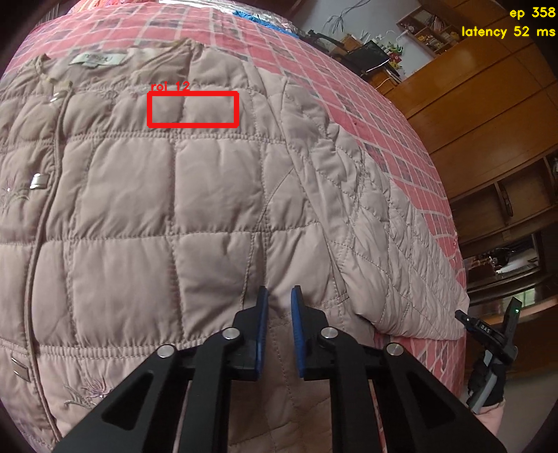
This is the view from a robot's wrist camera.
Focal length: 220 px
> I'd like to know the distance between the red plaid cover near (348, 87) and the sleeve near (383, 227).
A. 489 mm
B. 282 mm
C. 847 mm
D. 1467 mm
B. 282 mm
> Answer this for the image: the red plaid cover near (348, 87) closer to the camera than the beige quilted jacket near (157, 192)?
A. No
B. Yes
A. No
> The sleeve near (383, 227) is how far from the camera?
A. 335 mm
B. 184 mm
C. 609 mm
B. 184 mm
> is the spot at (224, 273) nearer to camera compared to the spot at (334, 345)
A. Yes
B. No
B. No
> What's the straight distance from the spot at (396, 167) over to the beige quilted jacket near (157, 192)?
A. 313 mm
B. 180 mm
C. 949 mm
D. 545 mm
A. 313 mm
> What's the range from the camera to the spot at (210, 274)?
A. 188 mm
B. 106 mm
B. 106 mm
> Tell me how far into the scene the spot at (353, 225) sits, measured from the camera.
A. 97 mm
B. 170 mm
B. 170 mm
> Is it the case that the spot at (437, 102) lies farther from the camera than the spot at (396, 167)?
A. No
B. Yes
B. Yes
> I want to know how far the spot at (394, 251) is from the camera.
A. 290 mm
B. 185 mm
B. 185 mm
